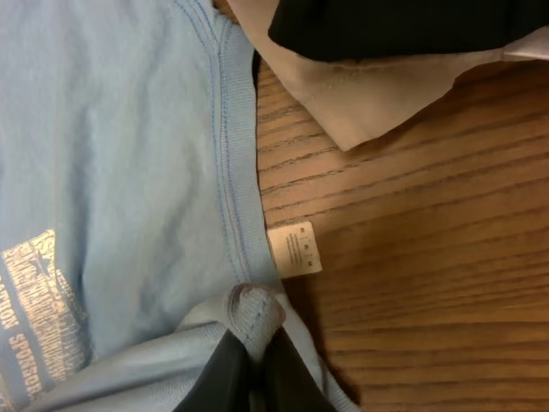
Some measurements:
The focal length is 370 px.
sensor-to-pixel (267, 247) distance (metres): 0.195
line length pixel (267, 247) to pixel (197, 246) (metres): 0.039
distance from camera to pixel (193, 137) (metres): 0.200
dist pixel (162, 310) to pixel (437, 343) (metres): 0.144
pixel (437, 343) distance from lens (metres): 0.182
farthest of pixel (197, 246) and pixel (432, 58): pixel (197, 246)
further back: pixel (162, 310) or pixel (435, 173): pixel (162, 310)
